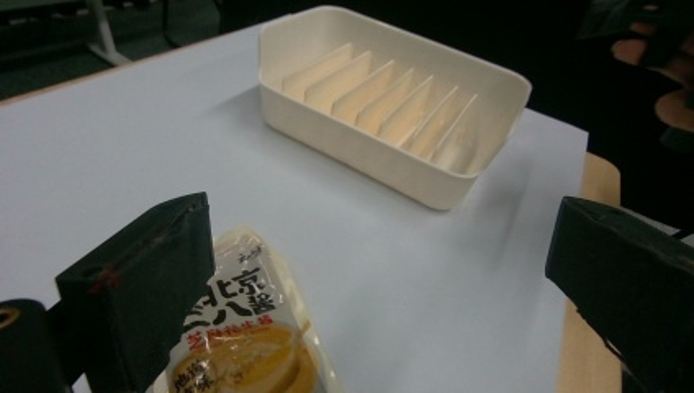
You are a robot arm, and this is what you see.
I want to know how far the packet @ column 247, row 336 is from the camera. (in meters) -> 0.195m
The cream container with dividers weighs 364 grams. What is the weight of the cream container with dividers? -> 364 grams
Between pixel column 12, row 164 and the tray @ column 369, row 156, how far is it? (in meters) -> 0.284m
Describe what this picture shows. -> A gripper's dark jaws frame a sealed food packet with Chinese writing, with a cream-coloured container with upright dividers further back on a pale table.
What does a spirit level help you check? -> It helps you check whether a surface is perfectly horizontal or vertical.
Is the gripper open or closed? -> It is open.
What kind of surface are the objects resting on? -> They are resting on a pale, flat tabletop with a light wood-coloured edge.
